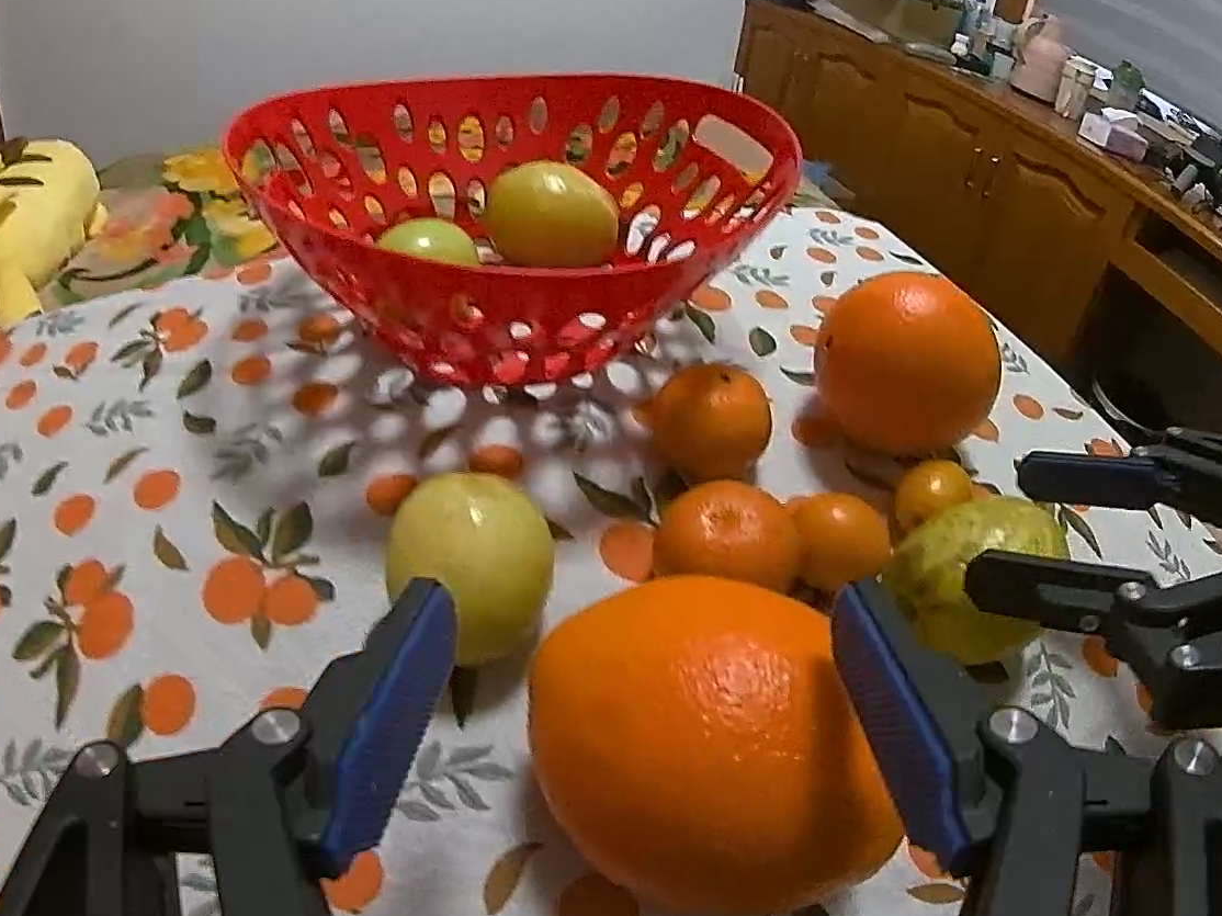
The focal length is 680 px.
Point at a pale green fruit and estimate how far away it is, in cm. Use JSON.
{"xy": [553, 217], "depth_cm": 31.1}
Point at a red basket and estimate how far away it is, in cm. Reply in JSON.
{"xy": [339, 162], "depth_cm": 29.9}
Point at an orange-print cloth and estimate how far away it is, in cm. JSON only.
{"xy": [120, 524], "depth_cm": 19.1}
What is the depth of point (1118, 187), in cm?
104.8
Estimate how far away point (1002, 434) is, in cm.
31.0
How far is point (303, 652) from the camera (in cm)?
17.6
